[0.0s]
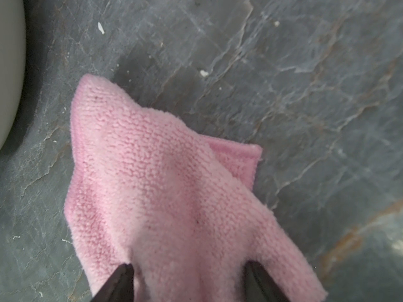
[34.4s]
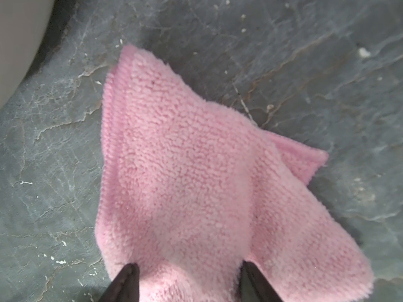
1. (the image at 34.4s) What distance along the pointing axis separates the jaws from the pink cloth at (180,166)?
2.4 centimetres.
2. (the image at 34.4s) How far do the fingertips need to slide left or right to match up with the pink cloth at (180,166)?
Left by 0.5 centimetres.
